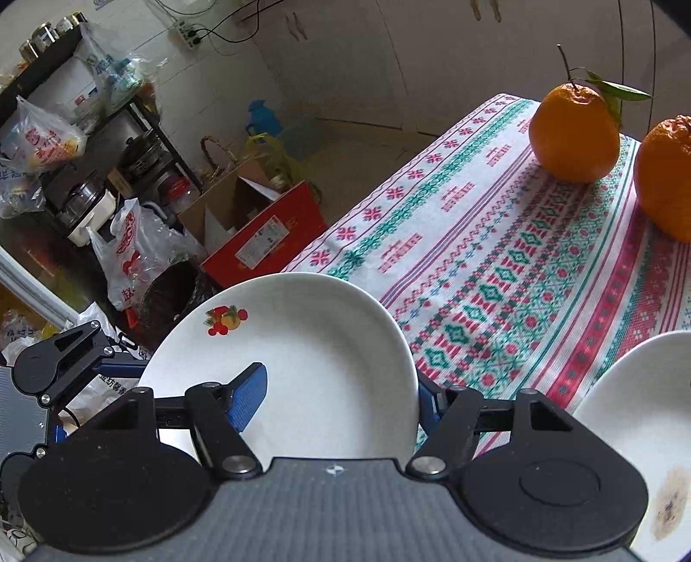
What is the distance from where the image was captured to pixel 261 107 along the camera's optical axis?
1.291 metres

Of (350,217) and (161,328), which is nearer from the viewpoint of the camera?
(350,217)

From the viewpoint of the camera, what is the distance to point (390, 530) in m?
0.040

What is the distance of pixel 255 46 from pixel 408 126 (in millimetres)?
919

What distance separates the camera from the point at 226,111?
136.2 centimetres

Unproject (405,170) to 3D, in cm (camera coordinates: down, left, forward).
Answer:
(-11.5, -6.4, 27.1)

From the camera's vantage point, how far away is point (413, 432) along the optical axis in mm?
110

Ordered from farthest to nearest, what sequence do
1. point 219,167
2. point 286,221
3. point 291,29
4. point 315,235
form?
point 219,167 → point 291,29 → point 315,235 → point 286,221

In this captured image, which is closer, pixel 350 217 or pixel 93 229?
pixel 350 217

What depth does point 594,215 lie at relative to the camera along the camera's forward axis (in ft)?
0.573

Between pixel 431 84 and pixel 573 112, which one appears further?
pixel 431 84

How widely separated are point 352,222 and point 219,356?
5.76 inches

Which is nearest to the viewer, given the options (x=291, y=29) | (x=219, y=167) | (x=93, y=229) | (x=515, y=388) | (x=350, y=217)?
(x=515, y=388)

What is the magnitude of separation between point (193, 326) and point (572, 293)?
0.231 meters

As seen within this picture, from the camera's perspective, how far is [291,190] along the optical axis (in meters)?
0.692

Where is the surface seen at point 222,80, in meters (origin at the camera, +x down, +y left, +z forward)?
(-1.065, 0.554, 1.255)

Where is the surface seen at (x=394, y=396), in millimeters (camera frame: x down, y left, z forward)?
(41, -25, 127)

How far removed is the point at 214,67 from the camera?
1190 millimetres

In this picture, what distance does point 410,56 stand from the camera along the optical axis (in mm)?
828

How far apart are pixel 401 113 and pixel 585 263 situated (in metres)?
1.164

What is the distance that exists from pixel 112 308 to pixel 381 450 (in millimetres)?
1278

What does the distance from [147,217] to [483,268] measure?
3.553 feet

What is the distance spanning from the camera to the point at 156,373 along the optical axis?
165 mm
